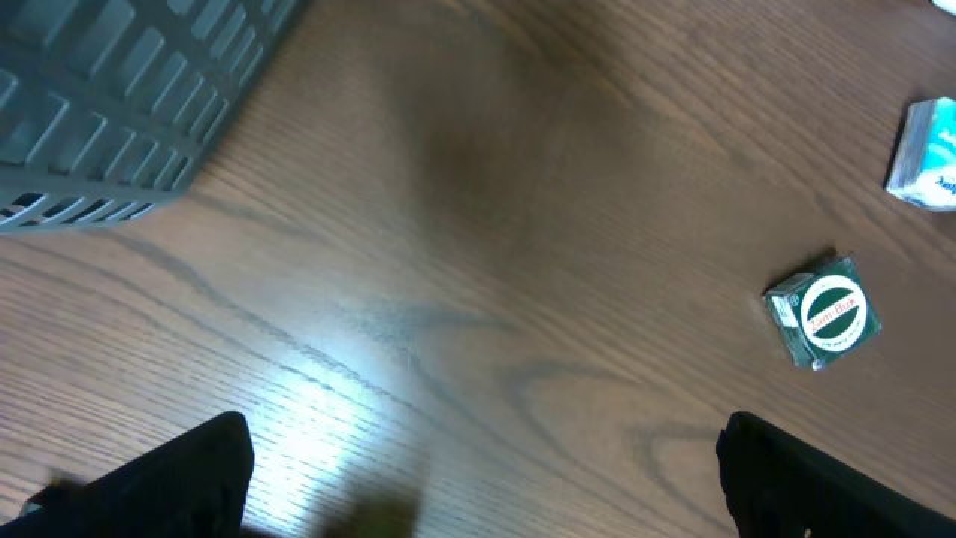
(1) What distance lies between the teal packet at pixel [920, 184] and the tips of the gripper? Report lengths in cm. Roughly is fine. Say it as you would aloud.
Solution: forty-three centimetres
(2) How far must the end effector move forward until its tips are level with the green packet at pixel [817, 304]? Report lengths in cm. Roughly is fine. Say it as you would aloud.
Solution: twenty-three centimetres
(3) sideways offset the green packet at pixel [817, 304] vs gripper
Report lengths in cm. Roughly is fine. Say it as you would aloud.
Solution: right: twenty-five centimetres
